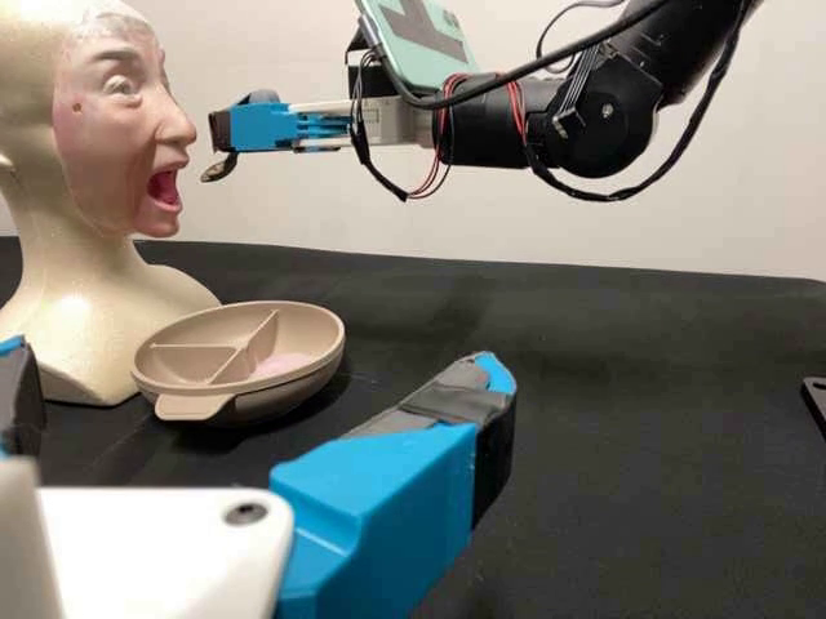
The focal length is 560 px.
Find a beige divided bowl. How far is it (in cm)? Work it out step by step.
Location: (230, 364)
Edge pixels: (134, 363), (340, 363)
Size in the image = 340 - 134 = 206 px
Physical size: about 16.2 cm
Distance = focal length * physical size / size in the image = 560 * 16.2 / 206 = 44.0 cm
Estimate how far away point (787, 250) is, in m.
0.627
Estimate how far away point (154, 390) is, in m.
0.411
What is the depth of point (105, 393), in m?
0.464
